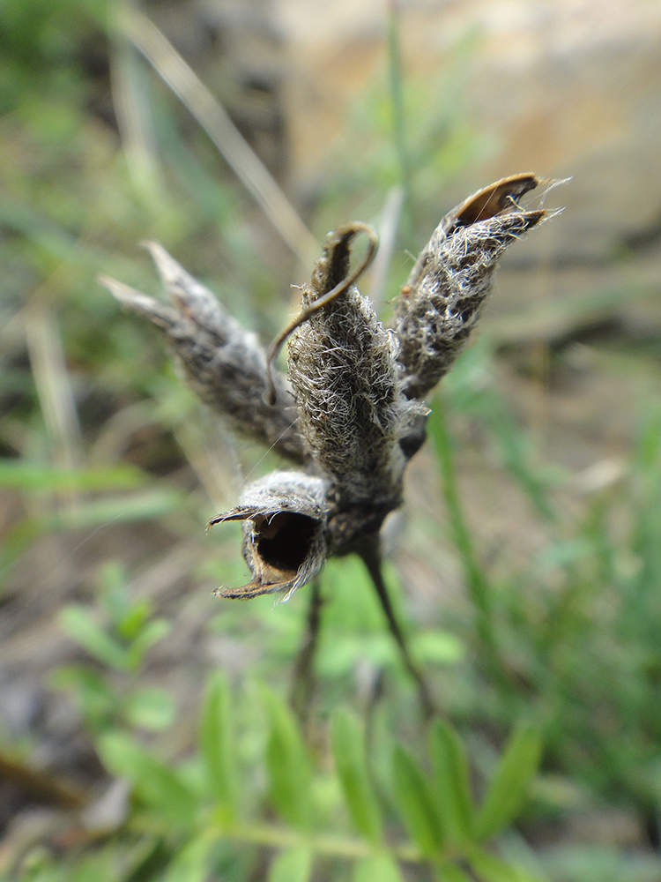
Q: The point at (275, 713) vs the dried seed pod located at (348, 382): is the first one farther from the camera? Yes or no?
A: yes
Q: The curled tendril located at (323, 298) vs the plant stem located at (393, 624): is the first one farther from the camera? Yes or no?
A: no
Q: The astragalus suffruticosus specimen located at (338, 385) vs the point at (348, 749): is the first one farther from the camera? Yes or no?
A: no
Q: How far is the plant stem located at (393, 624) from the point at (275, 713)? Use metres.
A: 0.016 m
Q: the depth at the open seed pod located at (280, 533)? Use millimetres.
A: 38 mm
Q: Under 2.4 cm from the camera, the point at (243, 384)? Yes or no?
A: no
